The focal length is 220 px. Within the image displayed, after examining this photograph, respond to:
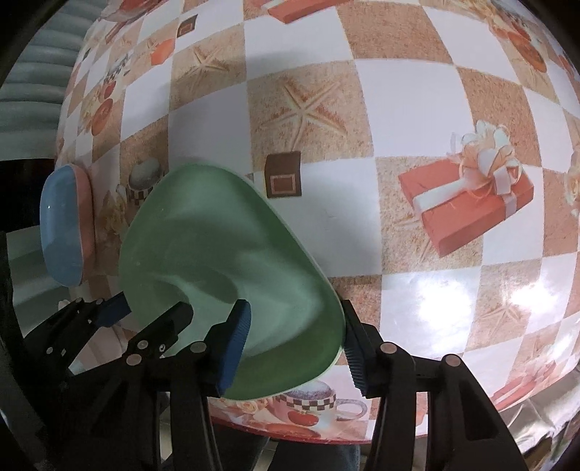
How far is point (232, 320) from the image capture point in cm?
9.9

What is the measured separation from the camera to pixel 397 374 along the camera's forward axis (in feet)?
0.180

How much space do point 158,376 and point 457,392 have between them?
0.104 meters

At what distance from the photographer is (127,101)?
0.144 meters

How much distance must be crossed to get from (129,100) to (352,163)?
0.740ft

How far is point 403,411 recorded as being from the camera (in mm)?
42

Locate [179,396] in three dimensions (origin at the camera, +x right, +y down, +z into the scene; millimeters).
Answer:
(-35, 46, 51)

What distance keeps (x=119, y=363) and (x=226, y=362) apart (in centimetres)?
4.7

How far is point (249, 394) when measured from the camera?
0.109m

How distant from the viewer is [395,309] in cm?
12.1

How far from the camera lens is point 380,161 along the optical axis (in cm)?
10.7

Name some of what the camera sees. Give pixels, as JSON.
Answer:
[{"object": "checkered table", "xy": [399, 225]}]

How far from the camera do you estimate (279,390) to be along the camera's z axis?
4.24 inches

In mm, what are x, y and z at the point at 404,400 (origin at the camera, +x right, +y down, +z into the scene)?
(31, 43, 46)
